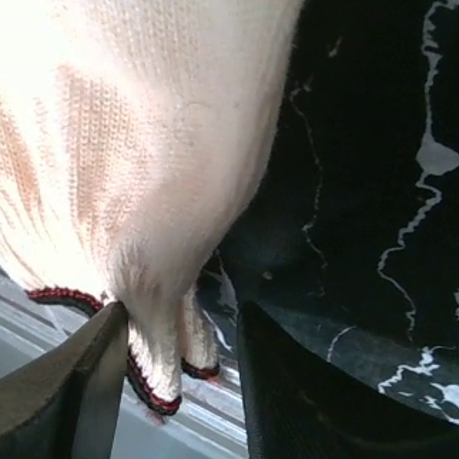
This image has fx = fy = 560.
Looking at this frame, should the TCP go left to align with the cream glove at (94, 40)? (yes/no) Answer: Yes
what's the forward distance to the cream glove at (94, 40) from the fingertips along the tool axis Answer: 9 mm
